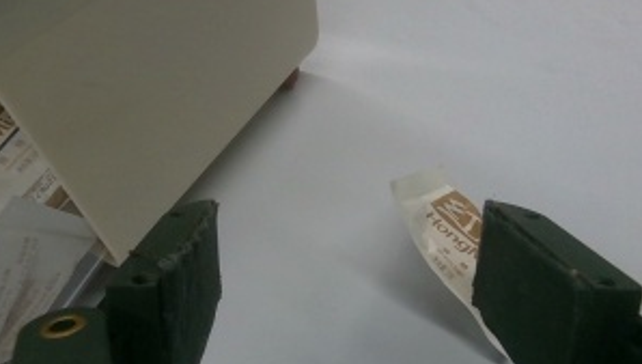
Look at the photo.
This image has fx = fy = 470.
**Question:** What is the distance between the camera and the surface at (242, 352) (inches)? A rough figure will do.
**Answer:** 6in

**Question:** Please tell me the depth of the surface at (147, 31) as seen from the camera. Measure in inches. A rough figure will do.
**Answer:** 6in

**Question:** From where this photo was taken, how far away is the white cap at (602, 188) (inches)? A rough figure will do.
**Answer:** There isn't a white cap in this view.

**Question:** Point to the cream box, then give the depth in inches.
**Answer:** (117, 61), 5in

